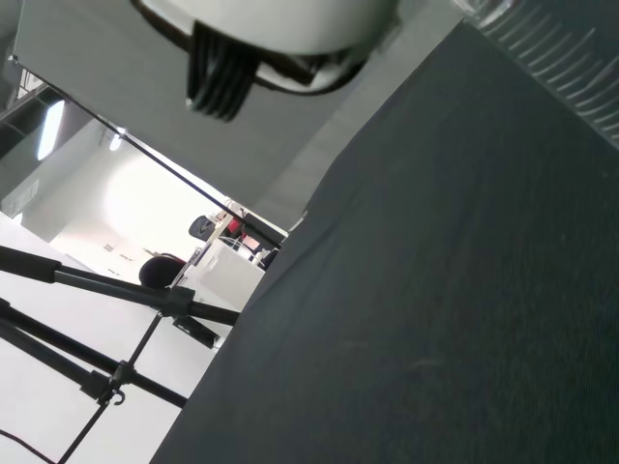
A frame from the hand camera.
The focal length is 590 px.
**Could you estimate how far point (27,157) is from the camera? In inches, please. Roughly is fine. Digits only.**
233

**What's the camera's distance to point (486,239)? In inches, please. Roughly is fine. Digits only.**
10

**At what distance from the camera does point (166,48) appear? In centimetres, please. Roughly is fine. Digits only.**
190

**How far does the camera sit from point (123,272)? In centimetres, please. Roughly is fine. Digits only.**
680

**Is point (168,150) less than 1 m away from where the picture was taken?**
Nope.

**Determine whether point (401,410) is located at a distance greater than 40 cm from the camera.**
Nope.

